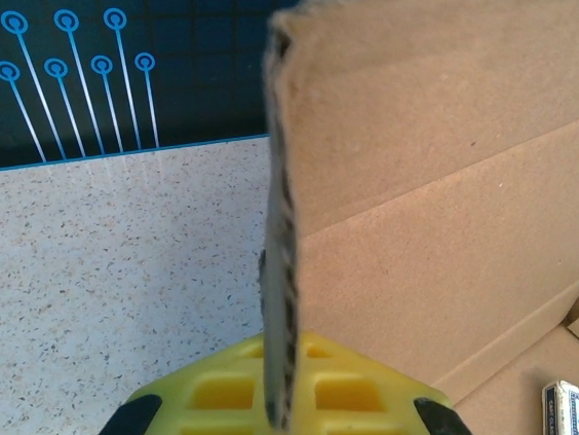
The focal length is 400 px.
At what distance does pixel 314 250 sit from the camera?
98mm

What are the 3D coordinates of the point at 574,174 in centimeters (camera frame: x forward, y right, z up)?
(16.9, 12.0, 1.8)

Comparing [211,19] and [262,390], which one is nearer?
[262,390]

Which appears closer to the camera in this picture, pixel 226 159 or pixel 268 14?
pixel 268 14

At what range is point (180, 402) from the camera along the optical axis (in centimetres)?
6.2

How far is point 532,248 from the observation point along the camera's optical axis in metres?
0.190

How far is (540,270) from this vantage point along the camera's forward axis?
0.215 meters

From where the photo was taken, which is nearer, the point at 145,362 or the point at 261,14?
the point at 145,362

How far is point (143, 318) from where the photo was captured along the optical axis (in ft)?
0.942

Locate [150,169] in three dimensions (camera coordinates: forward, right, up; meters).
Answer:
(0.386, -0.136, 0.047)

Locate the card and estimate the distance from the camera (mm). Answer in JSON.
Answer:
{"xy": [574, 413], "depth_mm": 264}

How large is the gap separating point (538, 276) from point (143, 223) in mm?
291

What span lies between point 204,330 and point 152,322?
0.038m

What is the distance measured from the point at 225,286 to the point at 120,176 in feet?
0.514

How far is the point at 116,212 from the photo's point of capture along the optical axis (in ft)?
1.136

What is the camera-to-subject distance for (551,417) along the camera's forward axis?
0.267 metres

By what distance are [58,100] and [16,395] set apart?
245mm

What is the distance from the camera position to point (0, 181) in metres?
0.352
